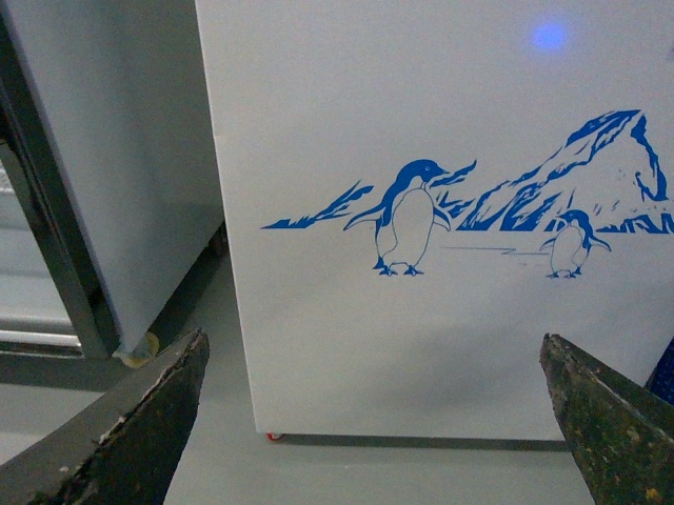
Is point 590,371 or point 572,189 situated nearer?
point 590,371

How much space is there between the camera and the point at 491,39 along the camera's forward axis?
0.298 m

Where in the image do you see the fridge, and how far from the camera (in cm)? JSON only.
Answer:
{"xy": [421, 126], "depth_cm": 33.1}

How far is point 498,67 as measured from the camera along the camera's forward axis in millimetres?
307

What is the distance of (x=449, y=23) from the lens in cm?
29.4

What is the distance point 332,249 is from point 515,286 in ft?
0.601

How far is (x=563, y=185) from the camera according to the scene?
0.353 m

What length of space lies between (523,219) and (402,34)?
0.615ft

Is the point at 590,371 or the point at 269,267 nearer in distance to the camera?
the point at 590,371

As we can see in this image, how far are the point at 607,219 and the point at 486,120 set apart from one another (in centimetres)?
14.9

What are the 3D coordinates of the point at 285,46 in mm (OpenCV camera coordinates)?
(-37, -154, 305)

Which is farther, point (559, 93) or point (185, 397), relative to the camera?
point (559, 93)

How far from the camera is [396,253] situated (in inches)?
15.48

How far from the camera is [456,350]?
1.503 ft

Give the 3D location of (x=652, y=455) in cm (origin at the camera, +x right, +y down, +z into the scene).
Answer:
(5.2, 3.2, 6.9)

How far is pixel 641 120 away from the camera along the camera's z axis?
0.324m

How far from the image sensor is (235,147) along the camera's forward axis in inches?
13.68

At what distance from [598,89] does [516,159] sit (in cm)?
7.4
